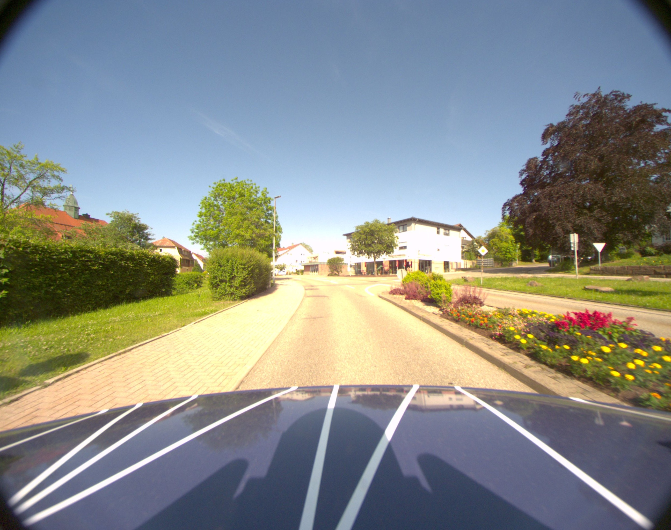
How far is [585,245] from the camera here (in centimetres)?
2165

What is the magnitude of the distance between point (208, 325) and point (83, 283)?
198 inches

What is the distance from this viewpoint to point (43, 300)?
6.43 metres

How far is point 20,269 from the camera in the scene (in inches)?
236

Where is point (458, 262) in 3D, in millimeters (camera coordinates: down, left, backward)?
(-989, -22519, -43681)

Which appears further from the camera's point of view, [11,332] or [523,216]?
[523,216]

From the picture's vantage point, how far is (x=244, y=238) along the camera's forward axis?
1313 centimetres

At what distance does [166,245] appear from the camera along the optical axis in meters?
76.2

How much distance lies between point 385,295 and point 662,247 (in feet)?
115

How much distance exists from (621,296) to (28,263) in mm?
18909

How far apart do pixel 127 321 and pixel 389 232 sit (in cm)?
3200

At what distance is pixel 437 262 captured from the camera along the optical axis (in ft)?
132

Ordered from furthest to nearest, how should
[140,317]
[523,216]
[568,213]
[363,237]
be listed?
[363,237] → [523,216] → [568,213] → [140,317]

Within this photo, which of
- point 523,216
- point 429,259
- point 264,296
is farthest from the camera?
point 429,259

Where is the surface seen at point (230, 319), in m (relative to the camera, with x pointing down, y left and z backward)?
(1.54, 3.18, -7.04)

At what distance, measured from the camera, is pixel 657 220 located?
61.0 ft

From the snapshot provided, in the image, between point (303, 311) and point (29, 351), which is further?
point (303, 311)

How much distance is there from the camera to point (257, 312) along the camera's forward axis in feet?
26.4

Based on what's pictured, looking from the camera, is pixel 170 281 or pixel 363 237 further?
pixel 363 237

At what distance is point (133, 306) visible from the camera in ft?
30.2

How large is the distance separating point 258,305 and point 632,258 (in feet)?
108

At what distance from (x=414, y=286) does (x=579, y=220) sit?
21.6 metres

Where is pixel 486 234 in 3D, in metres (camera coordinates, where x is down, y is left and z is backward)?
(-6.95, -31.31, -49.27)
